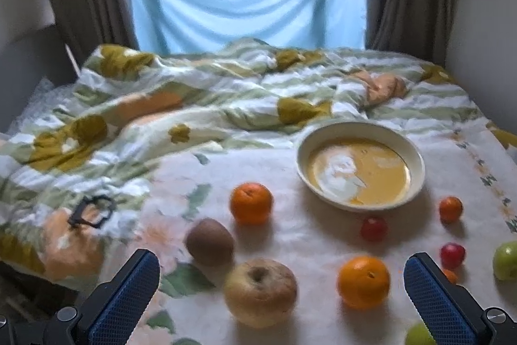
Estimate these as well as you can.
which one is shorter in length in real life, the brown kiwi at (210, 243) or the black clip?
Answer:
the brown kiwi
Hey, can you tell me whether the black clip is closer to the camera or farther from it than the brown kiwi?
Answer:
farther
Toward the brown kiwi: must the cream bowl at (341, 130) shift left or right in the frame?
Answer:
left
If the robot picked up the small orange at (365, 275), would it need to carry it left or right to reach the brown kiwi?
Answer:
left
